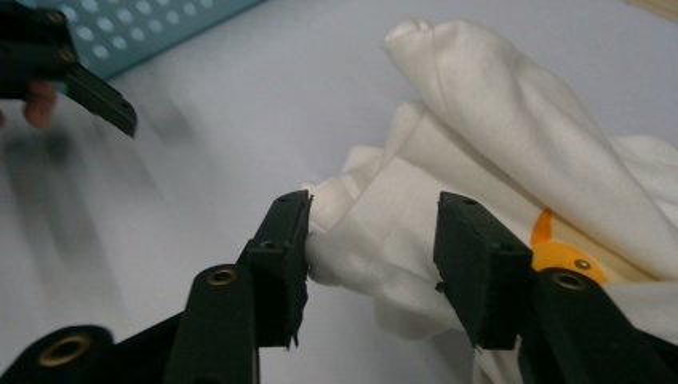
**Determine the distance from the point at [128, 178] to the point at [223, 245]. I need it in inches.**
3.5

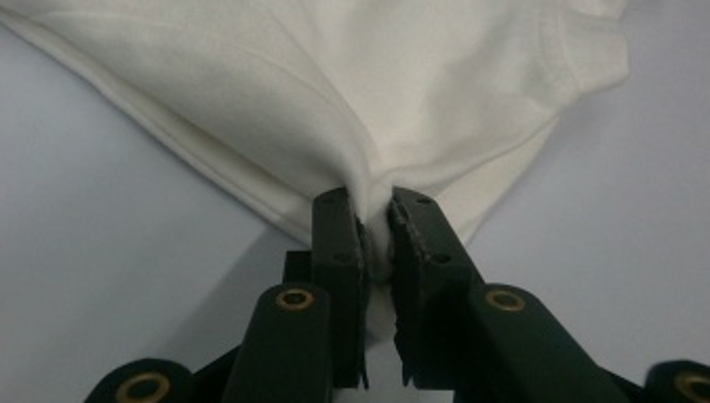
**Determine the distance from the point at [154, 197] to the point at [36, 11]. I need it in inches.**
2.0

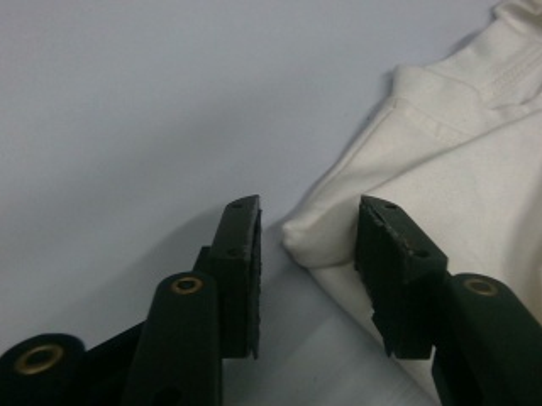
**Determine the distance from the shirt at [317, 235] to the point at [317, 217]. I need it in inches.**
0.2

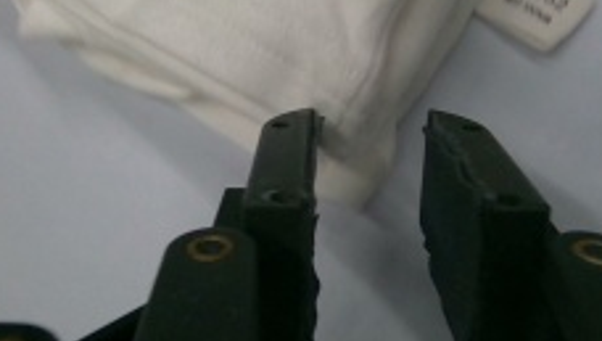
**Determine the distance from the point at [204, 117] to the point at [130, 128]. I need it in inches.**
0.8

